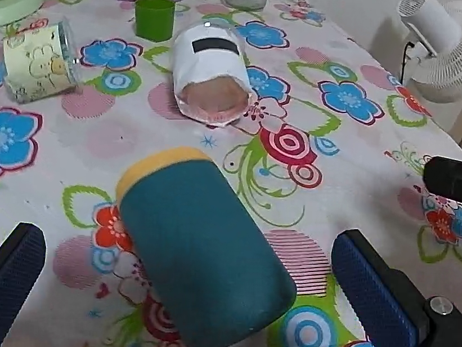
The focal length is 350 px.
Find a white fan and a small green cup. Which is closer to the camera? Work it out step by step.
White fan: at (459, 35), depth: about 60.2 cm
Small green cup: at (153, 9), depth: about 40.7 cm
Depths: 40.7 < 60.2
Answer: small green cup
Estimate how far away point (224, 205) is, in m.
0.174
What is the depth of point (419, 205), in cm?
25.1
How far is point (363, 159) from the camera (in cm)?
29.3
